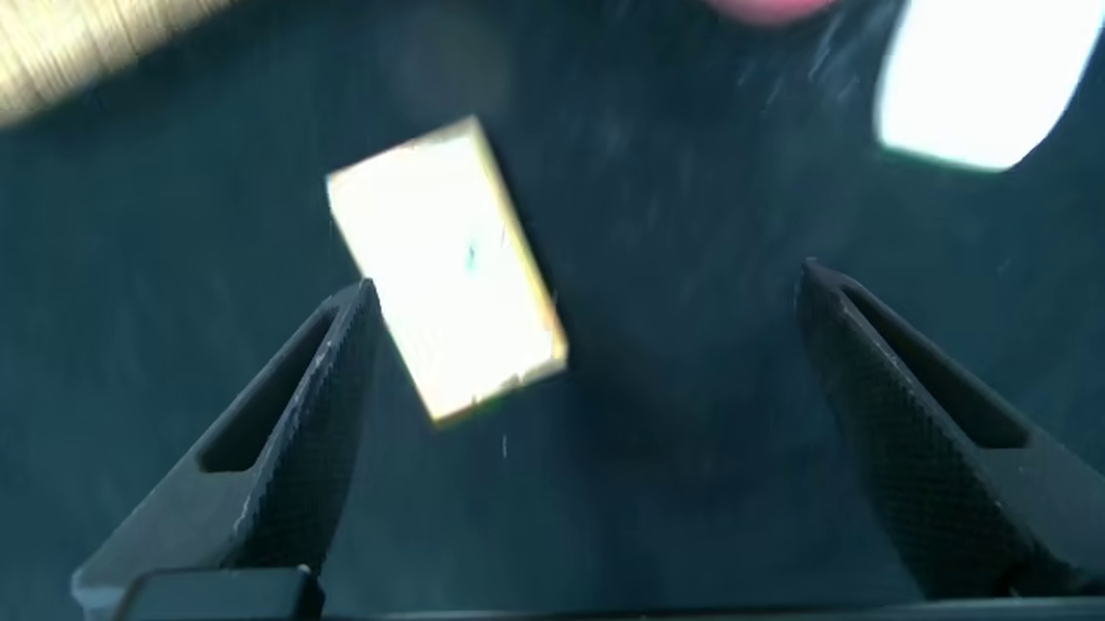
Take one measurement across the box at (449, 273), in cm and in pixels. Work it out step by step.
Real size ≈ 11.1 cm
Edge pixels: (397, 147), (500, 394)
Size in pixels = √((500 - 397)² + (394 - 147)²) = 268 px
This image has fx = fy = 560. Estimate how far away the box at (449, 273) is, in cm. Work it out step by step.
Distance = focal length × real size / size in pixels = 560 × 11.1 / 268 = 23.2 cm
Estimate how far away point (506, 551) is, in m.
0.266
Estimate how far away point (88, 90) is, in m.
0.216
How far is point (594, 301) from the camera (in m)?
0.240
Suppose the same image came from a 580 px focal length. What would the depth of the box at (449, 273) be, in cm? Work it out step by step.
Distance = focal length × real size / size in pixels = 580 × 11.1 / 268 = 24.0 cm
